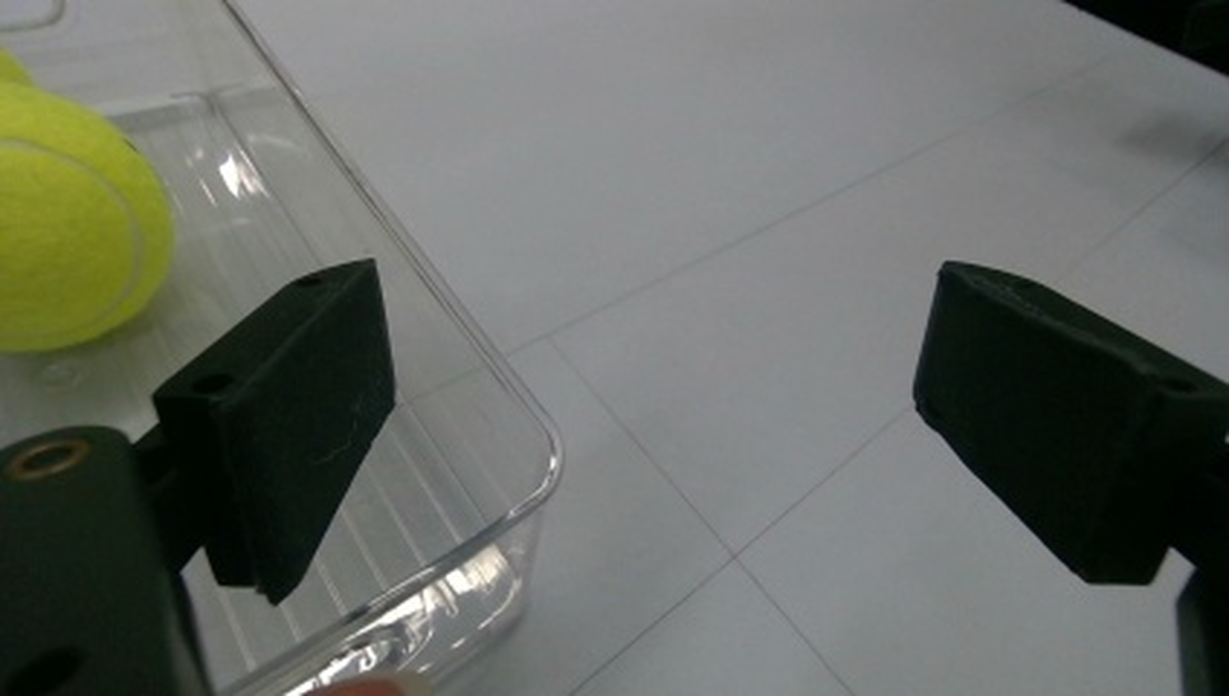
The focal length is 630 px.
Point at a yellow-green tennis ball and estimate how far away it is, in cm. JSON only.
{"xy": [88, 239], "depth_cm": 15.0}
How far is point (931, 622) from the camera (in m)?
0.172
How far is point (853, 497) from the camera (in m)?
0.192
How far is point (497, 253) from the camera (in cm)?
23.0
